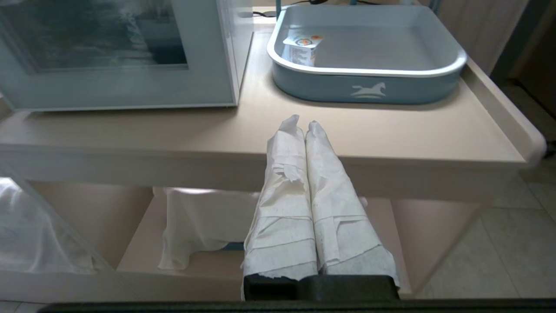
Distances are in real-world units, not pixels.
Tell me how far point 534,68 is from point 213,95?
247.2 cm

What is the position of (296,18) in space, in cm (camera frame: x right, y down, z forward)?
(4.7, -35.5, 71.7)

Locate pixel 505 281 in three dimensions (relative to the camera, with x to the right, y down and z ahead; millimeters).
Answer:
(912, 496, 1127)

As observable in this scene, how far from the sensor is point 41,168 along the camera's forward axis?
485 mm

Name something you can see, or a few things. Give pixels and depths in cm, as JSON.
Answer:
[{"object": "door", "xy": [204, 82], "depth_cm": 44.2}]

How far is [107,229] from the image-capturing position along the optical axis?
30.42 inches

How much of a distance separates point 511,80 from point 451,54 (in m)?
2.20

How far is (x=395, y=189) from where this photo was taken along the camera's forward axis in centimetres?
43.8

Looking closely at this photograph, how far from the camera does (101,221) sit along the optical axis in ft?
2.46

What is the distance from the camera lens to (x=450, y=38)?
53.1cm

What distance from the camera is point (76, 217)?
668 mm

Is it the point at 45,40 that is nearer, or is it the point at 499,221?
the point at 45,40

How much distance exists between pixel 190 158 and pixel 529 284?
1421 millimetres

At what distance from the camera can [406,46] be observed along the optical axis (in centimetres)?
63.5

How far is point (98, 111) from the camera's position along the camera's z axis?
1.623 feet

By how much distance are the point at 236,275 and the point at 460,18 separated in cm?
104.3

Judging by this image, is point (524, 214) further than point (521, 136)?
Yes

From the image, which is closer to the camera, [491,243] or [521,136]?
[521,136]
